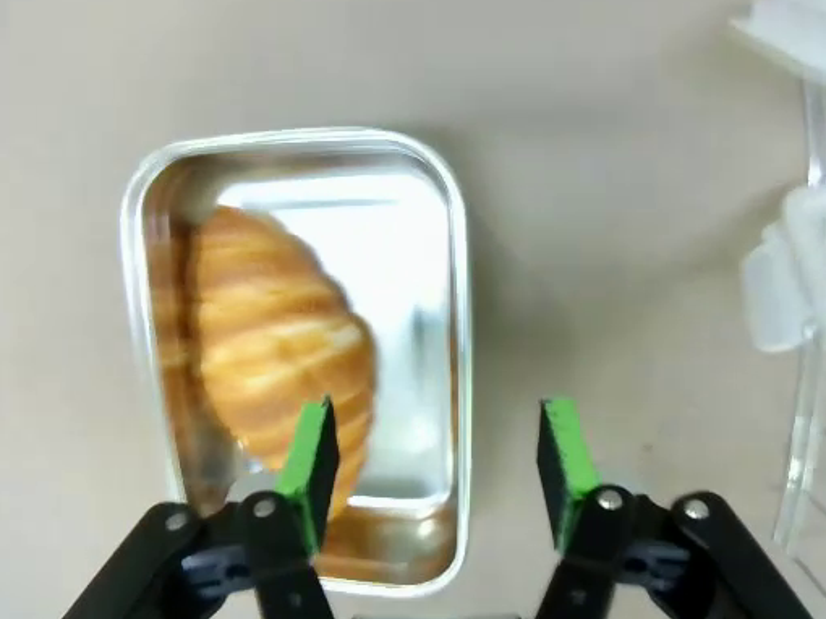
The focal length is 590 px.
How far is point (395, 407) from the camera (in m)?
0.260
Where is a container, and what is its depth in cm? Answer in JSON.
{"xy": [371, 198], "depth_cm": 24.7}
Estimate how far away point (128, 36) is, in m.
0.257
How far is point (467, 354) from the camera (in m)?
0.215
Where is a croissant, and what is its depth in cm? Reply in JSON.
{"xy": [285, 344], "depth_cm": 22.5}
